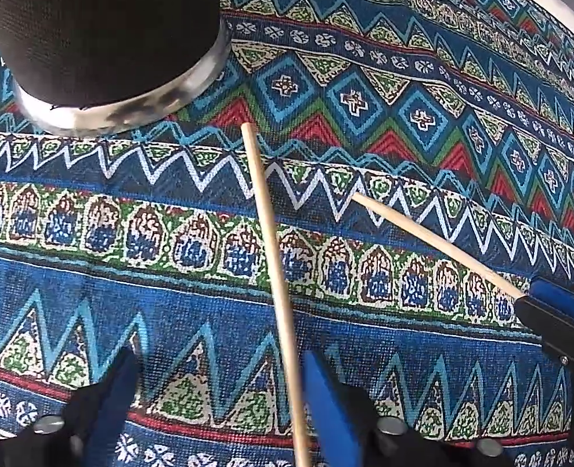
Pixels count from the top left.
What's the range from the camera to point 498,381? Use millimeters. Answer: 140 millimeters.
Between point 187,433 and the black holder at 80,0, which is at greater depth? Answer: Point 187,433.
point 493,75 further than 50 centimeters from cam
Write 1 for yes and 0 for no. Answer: 0
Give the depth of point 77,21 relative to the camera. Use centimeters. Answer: 9.1 centimeters.
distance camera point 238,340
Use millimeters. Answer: 125 millimeters.
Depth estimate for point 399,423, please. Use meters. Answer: 0.078 meters.
